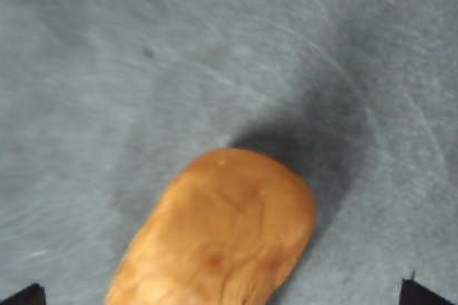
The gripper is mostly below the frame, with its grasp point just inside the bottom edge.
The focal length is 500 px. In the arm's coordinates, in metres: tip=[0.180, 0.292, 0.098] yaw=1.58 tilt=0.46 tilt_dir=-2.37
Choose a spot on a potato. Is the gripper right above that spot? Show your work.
Potato: pixel (211, 267)
Where the gripper would land: (255, 274)
Gap right in the picture ≈ -0.013 m
Gap up in the picture ≈ 0.001 m
Picture right, in the arm's axes = (cos(yaw), sin(yaw)) = (cos(1.58), sin(1.58)) = (-0.009, 1.000)
Picture up, in the arm's axes = (-sin(yaw), cos(yaw)) = (-1.000, -0.009)
Move = gap right × picture right + gap up × picture up = -0.013 × (-0.009, 1.000) + 0.001 × (-1.000, -0.009) = (-0.001, -0.013) m
Target = tip + move = (0.180, 0.292) + (-0.001, -0.013) = (0.179, 0.279) m
Distance to move = √((-0.001)² + (-0.013)²) = 0.013 m
Lined up (within 0.02 m)? 0.013 < 0.02, so yes
